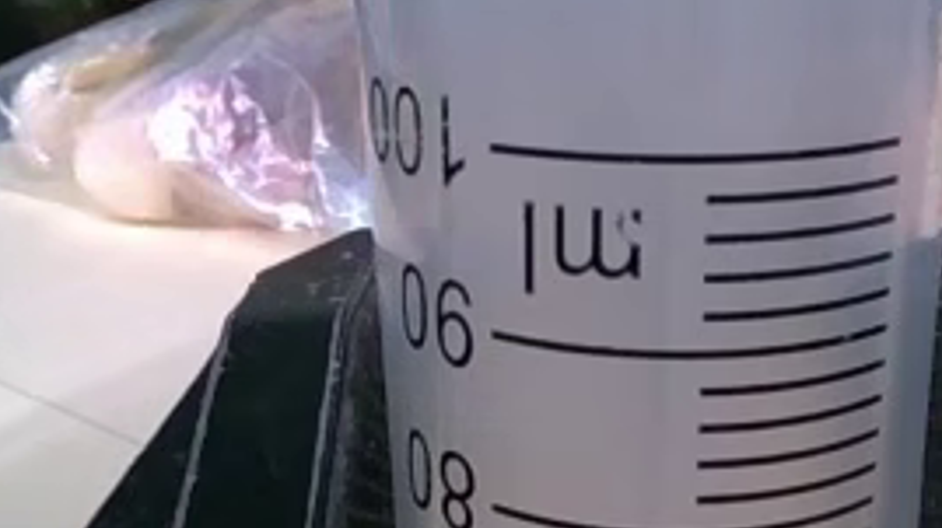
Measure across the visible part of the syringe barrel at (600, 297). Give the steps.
Physical span ≈ 3.1 cm
Edges: (383, 297), (933, 297)
Span in the image = 933 − 383 = 550 px
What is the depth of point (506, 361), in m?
0.07
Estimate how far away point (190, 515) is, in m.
0.07
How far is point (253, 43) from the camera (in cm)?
60.1
